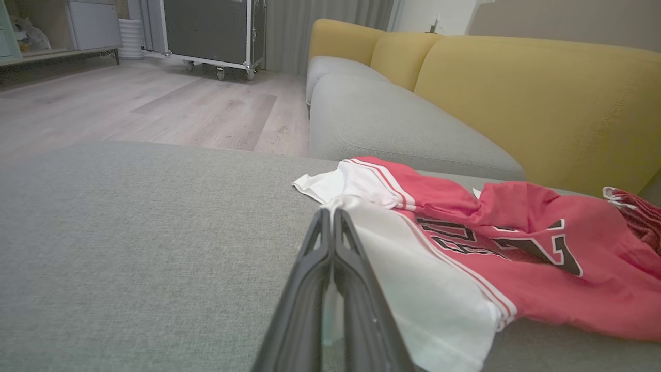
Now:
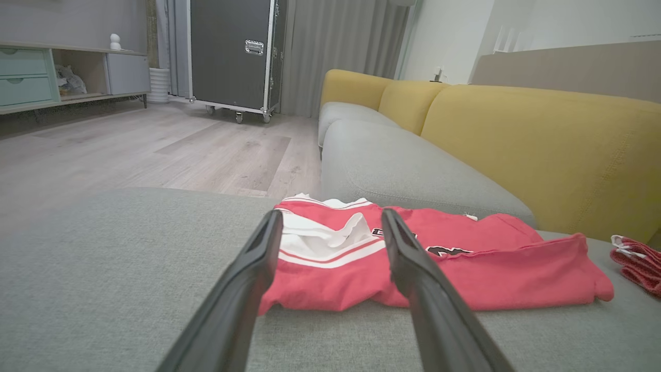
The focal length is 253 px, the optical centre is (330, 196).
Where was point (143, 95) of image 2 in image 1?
[115, 50]
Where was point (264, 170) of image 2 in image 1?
[249, 130]
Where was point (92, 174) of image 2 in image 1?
[64, 136]
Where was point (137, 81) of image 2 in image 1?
[106, 34]
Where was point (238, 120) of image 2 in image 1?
[220, 76]
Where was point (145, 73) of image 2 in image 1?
[114, 24]
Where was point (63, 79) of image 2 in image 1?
[22, 33]
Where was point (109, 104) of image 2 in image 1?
[78, 61]
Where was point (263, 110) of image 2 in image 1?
[246, 65]
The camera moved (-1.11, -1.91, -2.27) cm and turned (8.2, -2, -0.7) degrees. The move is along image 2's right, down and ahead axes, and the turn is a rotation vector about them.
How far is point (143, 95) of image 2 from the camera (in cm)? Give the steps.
Match in image 1: (115, 50)
Lens distortion: too large to triangulate
Depth ≈ 241.5 cm
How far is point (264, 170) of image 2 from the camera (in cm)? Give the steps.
Match in image 1: (249, 130)
Lens distortion: small
Corrected for the turn = (249, 130) rotated by (-8.2, 2, 0.7) degrees = (261, 167)
Parallax in x = 261 - 264 = -3 px, too small to triangulate
Depth ≈ 151.8 cm
